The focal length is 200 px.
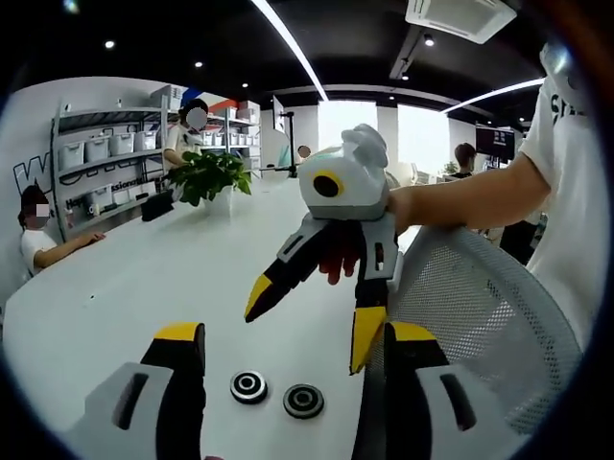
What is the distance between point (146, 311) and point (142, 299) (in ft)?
0.157

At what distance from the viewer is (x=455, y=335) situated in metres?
0.154

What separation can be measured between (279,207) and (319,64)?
176.27 inches

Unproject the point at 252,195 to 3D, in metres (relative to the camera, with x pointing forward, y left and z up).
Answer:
(1.203, 0.305, 0.228)

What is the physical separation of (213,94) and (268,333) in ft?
15.495

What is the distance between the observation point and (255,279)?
40.9cm

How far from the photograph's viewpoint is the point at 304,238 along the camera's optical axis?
0.649 ft

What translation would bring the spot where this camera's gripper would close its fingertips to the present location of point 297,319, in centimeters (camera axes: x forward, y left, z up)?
(18.8, 1.1, -7.9)

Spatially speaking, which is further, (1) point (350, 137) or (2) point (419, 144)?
(2) point (419, 144)

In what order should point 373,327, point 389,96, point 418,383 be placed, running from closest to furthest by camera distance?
point 418,383, point 373,327, point 389,96

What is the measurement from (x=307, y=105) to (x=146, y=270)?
19.782 ft

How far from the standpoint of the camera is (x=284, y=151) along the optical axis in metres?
2.087

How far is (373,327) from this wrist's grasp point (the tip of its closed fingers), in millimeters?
42

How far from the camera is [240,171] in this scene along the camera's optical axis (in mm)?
823

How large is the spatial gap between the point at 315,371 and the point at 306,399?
0.054 meters

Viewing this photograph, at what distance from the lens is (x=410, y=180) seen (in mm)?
5003

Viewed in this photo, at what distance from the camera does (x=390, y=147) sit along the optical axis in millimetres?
4908

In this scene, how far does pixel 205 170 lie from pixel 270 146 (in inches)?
204.23

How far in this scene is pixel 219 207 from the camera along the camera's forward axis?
2.714 ft

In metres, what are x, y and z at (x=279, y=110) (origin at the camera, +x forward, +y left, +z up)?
(1.917, 0.251, 1.338)

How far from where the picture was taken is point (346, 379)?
7.78 inches

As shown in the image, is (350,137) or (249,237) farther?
(249,237)

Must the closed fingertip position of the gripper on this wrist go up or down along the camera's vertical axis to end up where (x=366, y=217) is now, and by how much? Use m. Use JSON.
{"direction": "up", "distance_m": 0.073}

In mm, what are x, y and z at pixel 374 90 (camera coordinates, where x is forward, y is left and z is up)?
(3968, -1820, 3615)

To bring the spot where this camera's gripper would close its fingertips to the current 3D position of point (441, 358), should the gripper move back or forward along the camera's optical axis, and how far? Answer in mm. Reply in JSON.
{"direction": "back", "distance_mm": 58}

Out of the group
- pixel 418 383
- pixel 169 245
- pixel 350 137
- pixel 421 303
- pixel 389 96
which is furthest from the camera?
pixel 389 96

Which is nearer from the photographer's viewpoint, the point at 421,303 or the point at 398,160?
the point at 421,303
